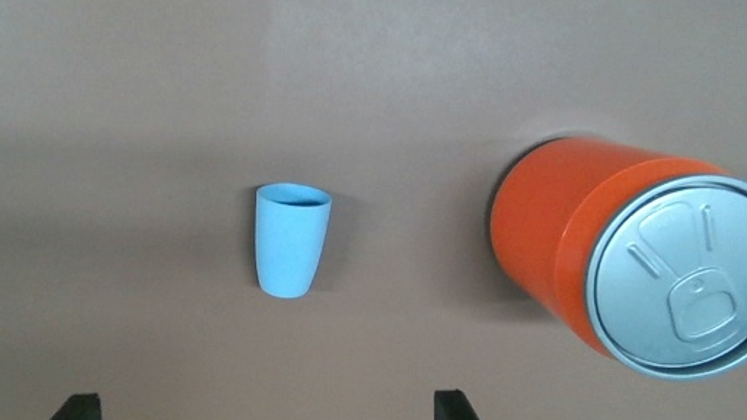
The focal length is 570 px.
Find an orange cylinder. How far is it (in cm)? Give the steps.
Location: (556, 200)
Opposite edges: (536, 298), (630, 147)
Span in pixels = sqrt((630 - 536)^2 + (298 - 147)^2) = 178 px
Physical span ≈ 15.8 cm
Depth = focal length * physical span / span in pixels = 570 * 15.8 / 178 = 50.6 cm
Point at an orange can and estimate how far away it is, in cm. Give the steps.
Location: (641, 244)
Opposite edges: (612, 356), (654, 152)
Span in pixels = sqrt((654 - 612)^2 + (356 - 152)^2) = 208 px
Physical span ≈ 16.6 cm
Depth = focal length * physical span / span in pixels = 570 * 16.6 / 208 = 45.5 cm
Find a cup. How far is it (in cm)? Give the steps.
Location: (291, 220)
Opposite edges: (289, 298), (294, 183)
Span in pixels = sqrt((294 - 289)^2 + (298 - 183)^2) = 115 px
Physical span ≈ 12.3 cm
Depth = focal length * physical span / span in pixels = 570 * 12.3 / 115 = 61.0 cm
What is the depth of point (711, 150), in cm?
61.0
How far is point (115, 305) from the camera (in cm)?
64.4
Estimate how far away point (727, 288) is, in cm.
42.2
